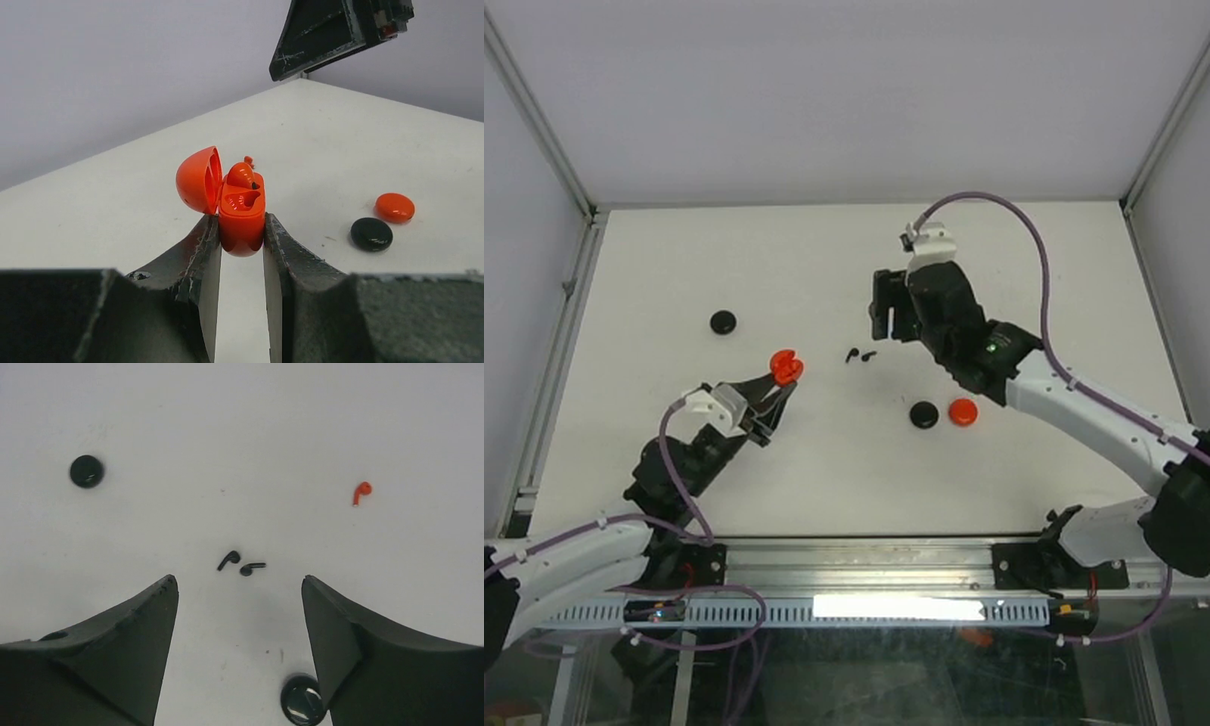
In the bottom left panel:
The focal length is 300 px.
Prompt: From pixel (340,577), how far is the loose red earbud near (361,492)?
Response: About 10.7 centimetres.

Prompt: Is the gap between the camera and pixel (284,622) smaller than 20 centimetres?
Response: No.

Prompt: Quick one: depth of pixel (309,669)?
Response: About 32.1 centimetres.

